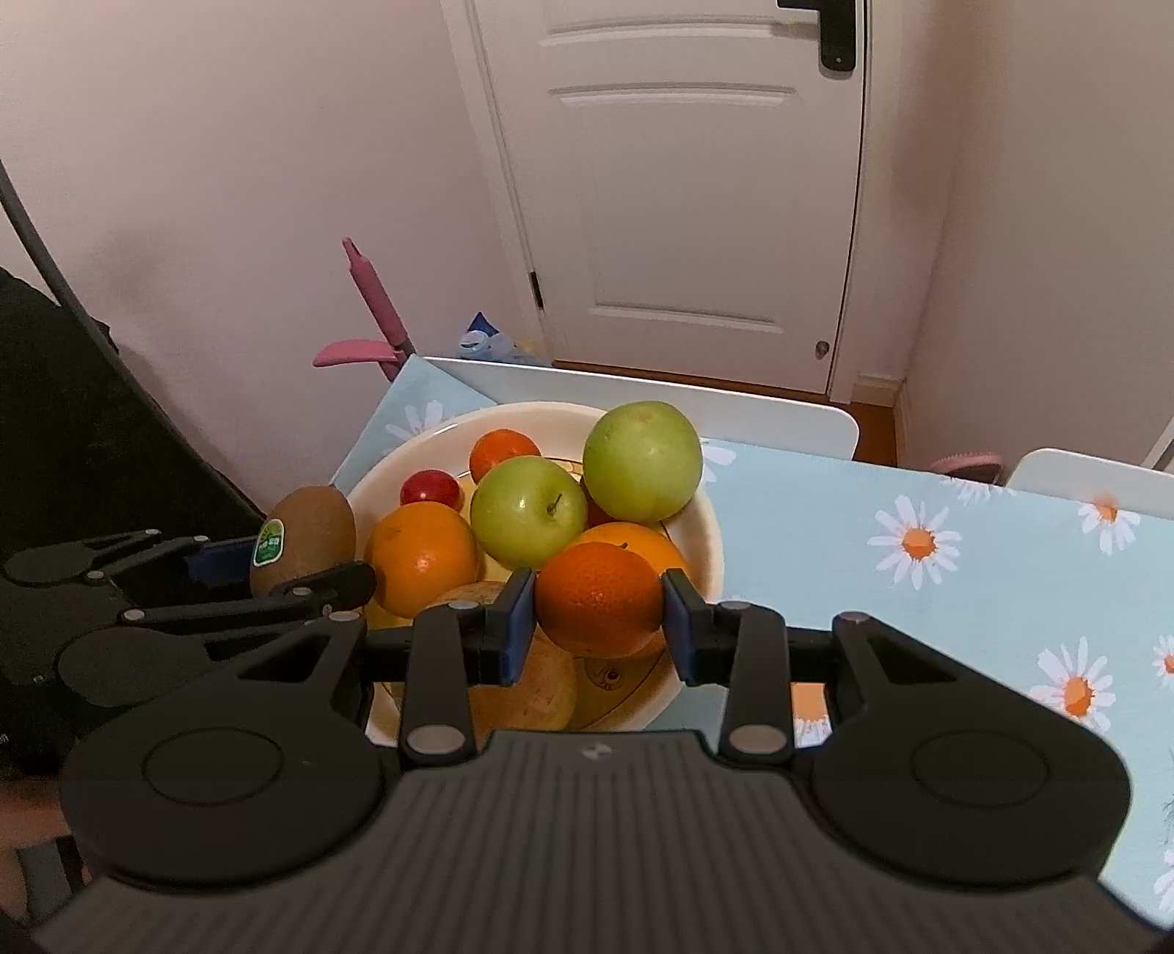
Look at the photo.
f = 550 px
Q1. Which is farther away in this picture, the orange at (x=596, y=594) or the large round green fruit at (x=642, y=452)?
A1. The large round green fruit, by depth.

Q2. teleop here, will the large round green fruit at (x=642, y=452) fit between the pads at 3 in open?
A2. yes

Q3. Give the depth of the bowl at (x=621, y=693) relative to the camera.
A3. Roughly 22.3 cm from the viewpoint.

